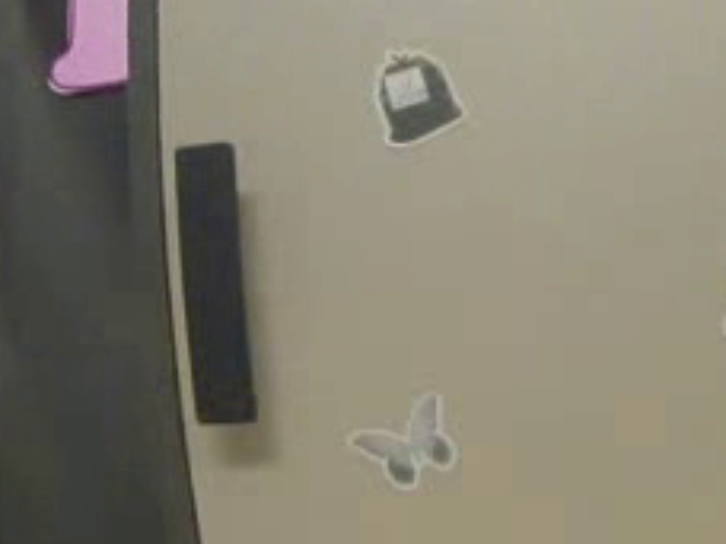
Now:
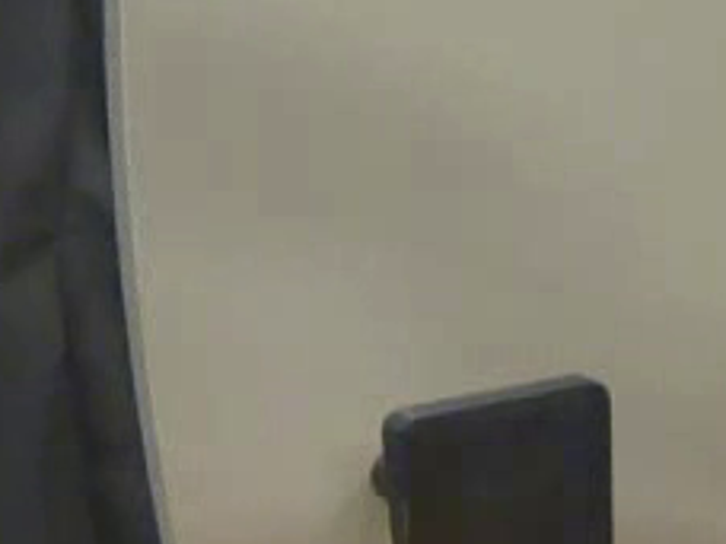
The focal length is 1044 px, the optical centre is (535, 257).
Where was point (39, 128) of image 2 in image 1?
out of view
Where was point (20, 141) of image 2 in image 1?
out of view
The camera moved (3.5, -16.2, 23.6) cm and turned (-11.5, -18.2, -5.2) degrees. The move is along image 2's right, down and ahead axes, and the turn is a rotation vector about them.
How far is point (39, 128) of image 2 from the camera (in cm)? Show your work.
In image 1: out of view, so can't triangulate
Depth by eye ≈ 118.9 cm
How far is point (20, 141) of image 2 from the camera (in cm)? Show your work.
In image 1: out of view, so can't triangulate
Depth by eye ≈ 116.5 cm
